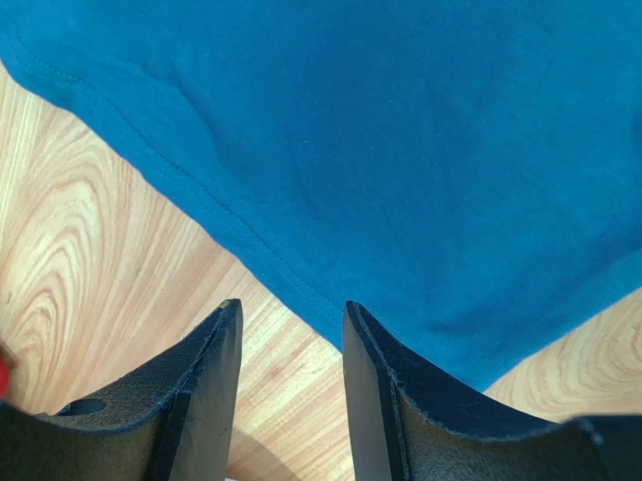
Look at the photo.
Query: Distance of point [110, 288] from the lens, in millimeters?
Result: 257 millimeters
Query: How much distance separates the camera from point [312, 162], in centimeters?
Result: 18.9 centimeters
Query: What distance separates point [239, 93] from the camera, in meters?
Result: 0.186 meters
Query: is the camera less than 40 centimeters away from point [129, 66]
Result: yes
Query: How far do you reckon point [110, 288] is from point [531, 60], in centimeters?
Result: 21.6 centimeters
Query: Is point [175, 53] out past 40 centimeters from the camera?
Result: no
